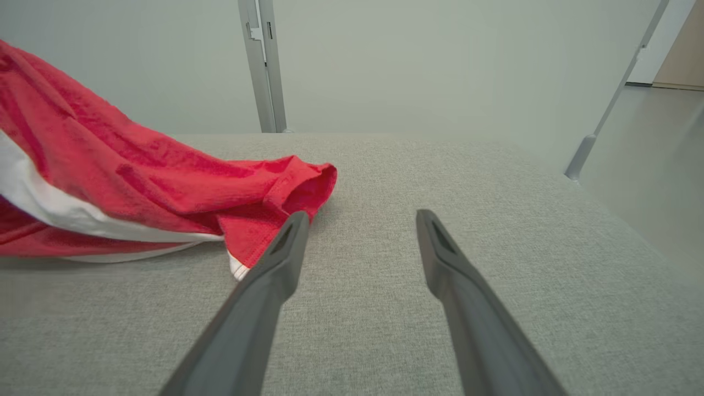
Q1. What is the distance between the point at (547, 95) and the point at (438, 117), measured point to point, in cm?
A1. It's about 32.0 centimeters.

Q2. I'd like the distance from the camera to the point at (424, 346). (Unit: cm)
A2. Somewhere near 17.4 centimeters.

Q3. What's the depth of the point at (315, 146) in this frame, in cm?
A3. About 39.7 centimeters.

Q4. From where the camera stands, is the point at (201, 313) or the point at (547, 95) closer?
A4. The closer one is the point at (201, 313).

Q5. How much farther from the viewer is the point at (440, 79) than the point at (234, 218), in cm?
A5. My estimate is 51.0 centimeters.

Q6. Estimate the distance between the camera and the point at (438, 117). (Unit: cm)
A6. The point at (438, 117) sits about 79.0 centimeters away.

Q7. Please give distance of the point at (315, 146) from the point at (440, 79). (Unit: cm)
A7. Estimated: 50.3 centimeters.

